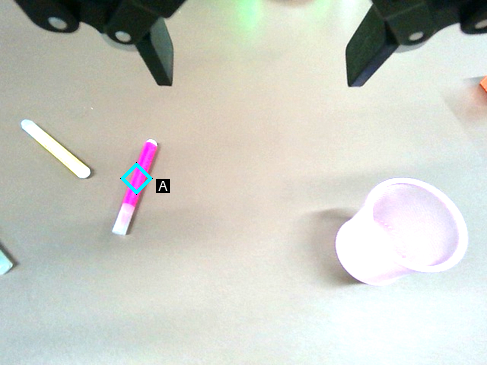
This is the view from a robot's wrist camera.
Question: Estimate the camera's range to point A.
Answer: Measured from the camera, point A is 0.375 metres away.

